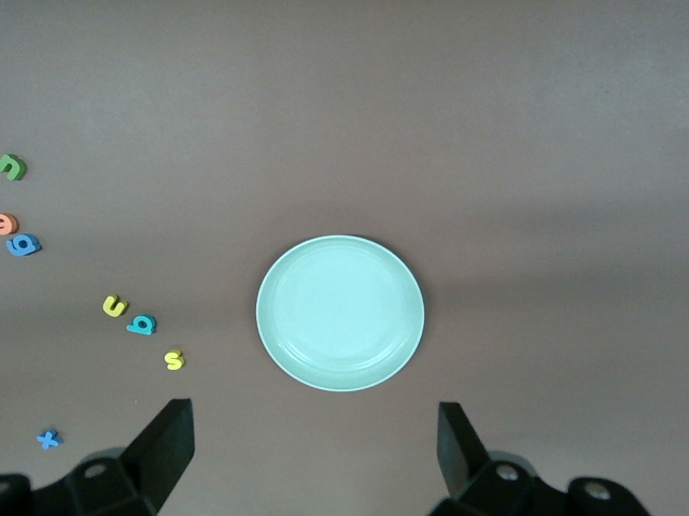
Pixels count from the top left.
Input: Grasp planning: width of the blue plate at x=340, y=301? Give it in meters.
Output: 0.200 meters
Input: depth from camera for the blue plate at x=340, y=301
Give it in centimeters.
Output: 51.3 centimeters
